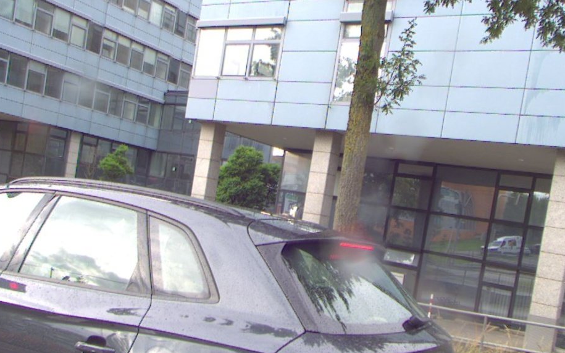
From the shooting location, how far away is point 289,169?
2791 cm

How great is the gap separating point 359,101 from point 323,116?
45.0 ft

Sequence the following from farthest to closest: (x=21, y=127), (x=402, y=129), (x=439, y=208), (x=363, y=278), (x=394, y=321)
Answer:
(x=21, y=127) → (x=439, y=208) → (x=402, y=129) → (x=363, y=278) → (x=394, y=321)

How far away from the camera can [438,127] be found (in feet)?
59.2

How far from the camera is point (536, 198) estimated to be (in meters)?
25.9

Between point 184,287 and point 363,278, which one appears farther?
point 363,278

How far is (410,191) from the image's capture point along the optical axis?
27.0 m

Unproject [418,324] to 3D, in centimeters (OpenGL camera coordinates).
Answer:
(60, -63, -266)

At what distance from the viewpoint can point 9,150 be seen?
3923cm

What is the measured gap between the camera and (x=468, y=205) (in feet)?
77.2

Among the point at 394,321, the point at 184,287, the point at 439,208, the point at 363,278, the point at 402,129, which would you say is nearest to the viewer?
the point at 184,287

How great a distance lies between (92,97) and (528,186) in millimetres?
26617

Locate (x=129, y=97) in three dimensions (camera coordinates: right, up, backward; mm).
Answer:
(-10747, 5277, -42962)

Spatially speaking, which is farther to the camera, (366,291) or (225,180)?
(225,180)

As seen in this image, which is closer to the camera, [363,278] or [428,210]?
[363,278]

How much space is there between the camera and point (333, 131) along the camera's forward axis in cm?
2028

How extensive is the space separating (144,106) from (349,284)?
136ft

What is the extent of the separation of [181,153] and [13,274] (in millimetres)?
40982

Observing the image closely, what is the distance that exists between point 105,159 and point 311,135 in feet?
61.9

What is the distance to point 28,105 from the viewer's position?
3535cm

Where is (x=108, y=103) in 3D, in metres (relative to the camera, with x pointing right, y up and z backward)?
(-11.50, 4.56, -40.37)

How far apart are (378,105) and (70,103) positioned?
1368 inches

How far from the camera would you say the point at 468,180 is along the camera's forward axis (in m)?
23.7
